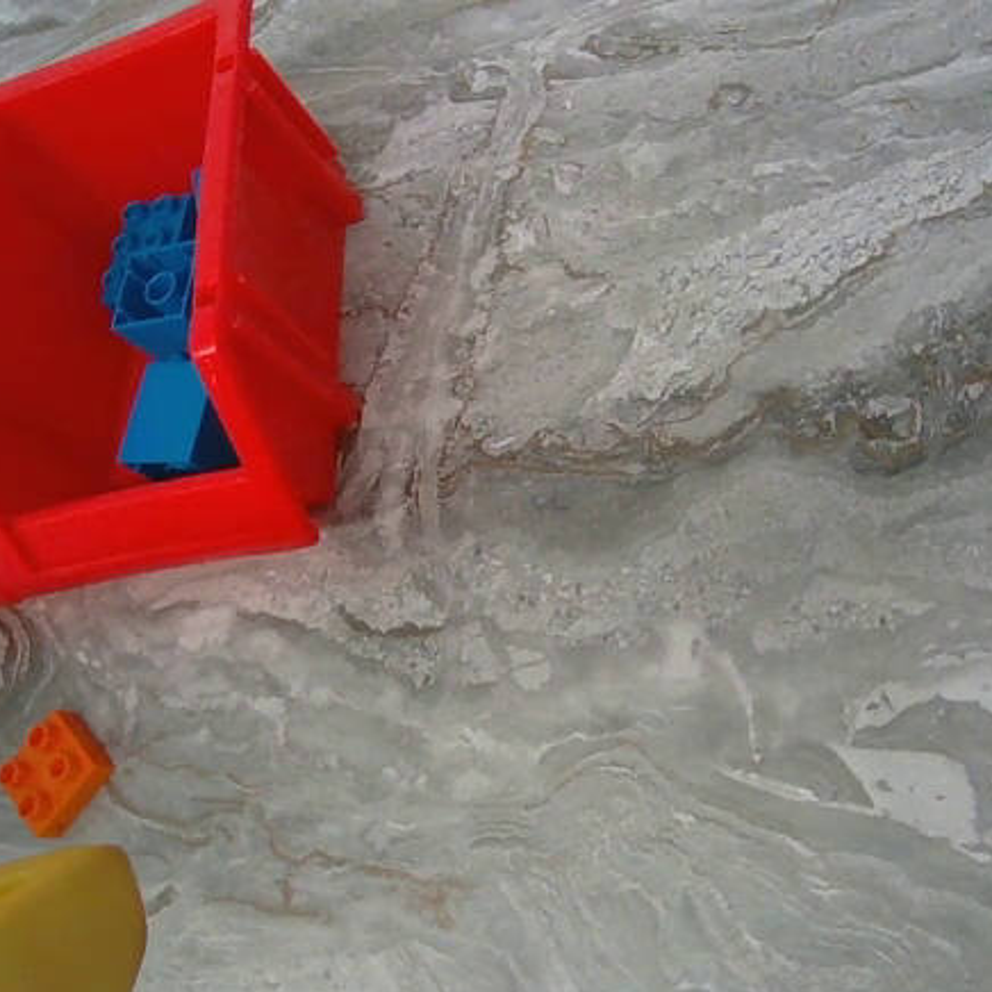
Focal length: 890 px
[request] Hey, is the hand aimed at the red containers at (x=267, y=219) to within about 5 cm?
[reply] No
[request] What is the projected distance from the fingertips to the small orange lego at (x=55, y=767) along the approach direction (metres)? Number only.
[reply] 0.171
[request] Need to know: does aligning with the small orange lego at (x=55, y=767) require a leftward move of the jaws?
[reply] Yes
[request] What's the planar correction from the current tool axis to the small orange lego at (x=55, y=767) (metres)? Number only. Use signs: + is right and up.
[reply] (-0.175, -0.125)
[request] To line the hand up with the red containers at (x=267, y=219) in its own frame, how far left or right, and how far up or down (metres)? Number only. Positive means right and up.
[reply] (-0.095, 0.047)
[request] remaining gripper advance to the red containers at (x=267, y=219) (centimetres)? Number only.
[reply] 22.7
